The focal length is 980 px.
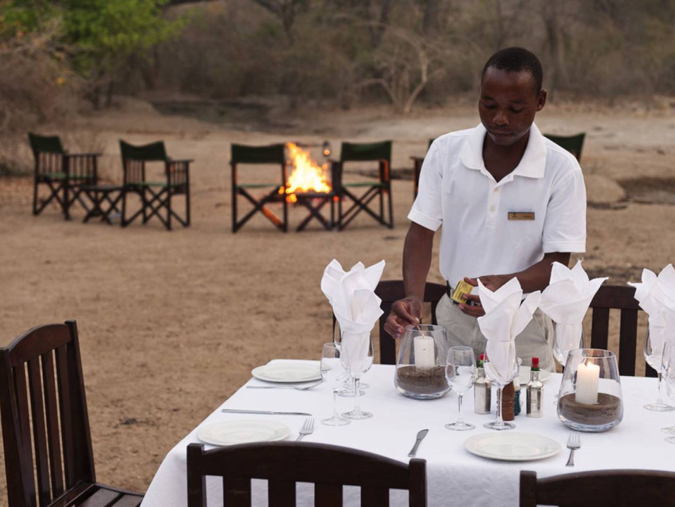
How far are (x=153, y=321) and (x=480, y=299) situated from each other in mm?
5490

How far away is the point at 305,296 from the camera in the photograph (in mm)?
8711

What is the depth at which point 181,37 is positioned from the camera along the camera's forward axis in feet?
134

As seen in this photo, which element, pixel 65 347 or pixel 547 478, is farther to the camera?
pixel 65 347

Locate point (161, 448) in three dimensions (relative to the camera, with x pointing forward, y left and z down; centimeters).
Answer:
(513, 92, 102)

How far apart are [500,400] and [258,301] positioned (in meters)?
5.98

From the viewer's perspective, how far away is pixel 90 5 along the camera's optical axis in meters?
26.6

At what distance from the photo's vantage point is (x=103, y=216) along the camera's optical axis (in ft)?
43.5

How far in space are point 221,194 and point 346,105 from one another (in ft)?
55.6

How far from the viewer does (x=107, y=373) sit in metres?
6.44

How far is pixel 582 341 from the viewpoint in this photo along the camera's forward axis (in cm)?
314

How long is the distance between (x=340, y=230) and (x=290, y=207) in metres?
2.46

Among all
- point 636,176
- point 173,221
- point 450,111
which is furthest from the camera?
point 450,111

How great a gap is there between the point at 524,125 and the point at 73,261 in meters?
8.16

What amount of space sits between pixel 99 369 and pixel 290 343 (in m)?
1.40

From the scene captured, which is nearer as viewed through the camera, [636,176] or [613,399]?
[613,399]

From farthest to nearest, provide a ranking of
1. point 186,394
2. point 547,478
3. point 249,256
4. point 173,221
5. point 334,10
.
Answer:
1. point 334,10
2. point 173,221
3. point 249,256
4. point 186,394
5. point 547,478

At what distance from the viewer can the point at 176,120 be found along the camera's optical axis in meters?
31.2

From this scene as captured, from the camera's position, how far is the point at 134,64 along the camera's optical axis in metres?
38.6

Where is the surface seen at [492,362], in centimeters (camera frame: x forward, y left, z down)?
(261, -41, 29)

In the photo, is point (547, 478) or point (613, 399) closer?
point (547, 478)

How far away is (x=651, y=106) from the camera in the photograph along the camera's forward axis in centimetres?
2778

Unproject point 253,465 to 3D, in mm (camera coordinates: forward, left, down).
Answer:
(2018, 173, 435)
